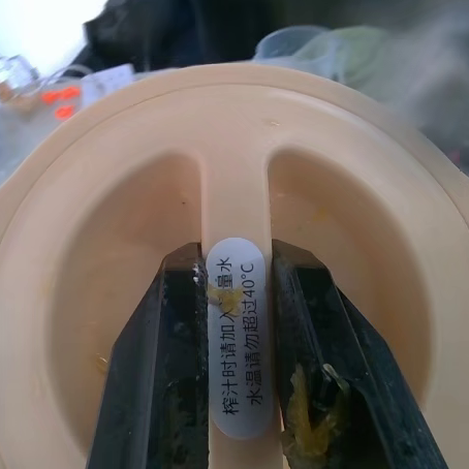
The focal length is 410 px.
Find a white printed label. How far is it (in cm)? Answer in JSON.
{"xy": [240, 347], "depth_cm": 8.2}
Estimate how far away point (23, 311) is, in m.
0.100
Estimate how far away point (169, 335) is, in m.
0.066
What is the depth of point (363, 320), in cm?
7.0
